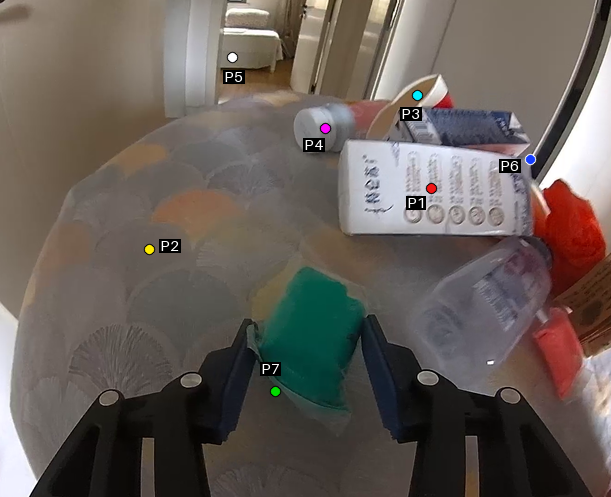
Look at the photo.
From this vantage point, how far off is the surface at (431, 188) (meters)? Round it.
0.16 m
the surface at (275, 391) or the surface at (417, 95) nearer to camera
The surface at (275, 391)
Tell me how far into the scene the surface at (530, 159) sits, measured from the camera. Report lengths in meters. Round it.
0.48 m
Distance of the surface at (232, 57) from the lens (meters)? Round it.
2.80 m
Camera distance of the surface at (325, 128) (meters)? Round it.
0.23 m
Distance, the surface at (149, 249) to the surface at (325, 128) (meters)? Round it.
0.17 m
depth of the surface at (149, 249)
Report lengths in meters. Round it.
0.16 m
